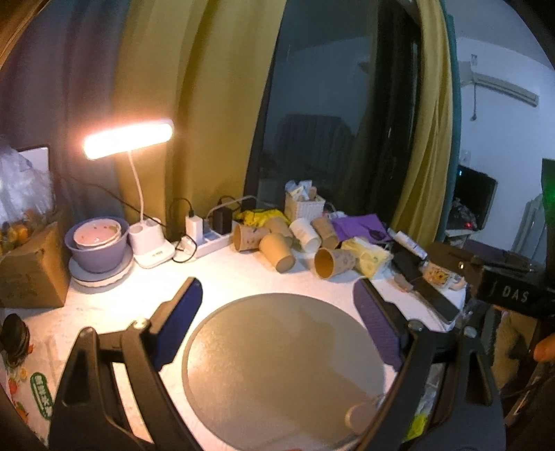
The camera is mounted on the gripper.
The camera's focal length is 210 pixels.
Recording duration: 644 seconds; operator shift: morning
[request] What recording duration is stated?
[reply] The stated recording duration is 644 seconds.
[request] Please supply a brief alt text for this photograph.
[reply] Gripper above a cluttered white desk
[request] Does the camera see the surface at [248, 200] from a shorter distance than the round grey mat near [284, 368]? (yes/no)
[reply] No
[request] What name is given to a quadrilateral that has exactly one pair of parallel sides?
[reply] A trapezoid (or trapezium)
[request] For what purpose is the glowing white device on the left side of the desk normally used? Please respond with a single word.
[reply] Lighting
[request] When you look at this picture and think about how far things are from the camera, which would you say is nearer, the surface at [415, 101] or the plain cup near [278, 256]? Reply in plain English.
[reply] It's the plain cup near [278, 256].
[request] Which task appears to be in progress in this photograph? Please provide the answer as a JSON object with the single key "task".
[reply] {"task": "manipulating objects on a tabletop with a gripper"}
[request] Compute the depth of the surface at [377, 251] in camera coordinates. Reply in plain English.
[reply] 19.3 in.
